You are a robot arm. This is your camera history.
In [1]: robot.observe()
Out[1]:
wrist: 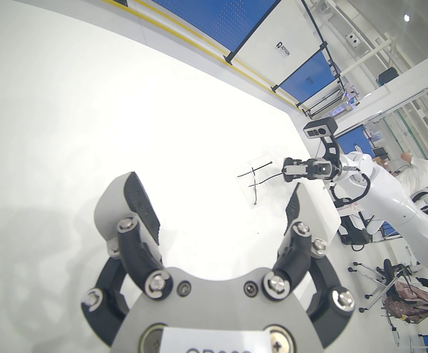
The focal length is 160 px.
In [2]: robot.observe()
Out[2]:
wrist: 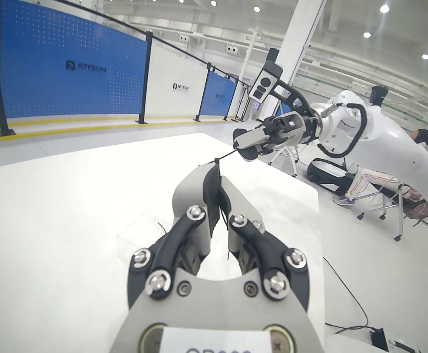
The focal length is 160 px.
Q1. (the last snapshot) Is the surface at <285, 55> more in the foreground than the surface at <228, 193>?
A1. no

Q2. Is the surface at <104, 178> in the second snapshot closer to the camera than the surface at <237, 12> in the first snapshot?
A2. yes

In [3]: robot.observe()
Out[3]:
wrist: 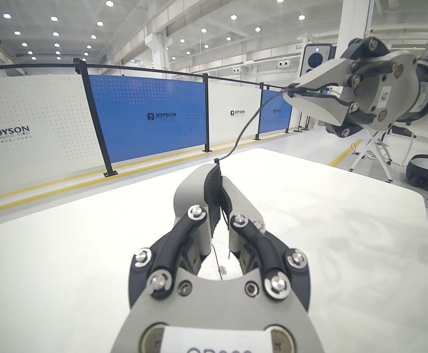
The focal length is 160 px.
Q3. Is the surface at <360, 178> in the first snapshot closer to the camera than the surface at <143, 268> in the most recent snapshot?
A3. no

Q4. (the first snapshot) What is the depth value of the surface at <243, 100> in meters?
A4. 0.55 meters

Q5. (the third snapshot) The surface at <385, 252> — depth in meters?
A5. 0.23 meters

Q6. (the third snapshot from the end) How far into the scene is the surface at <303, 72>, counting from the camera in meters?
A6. 3.11 meters

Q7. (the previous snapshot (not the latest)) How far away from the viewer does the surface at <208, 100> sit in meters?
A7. 3.62 meters

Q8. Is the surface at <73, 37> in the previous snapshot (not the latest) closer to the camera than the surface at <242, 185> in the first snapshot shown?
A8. no

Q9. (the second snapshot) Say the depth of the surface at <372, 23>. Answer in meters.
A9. 2.69 meters

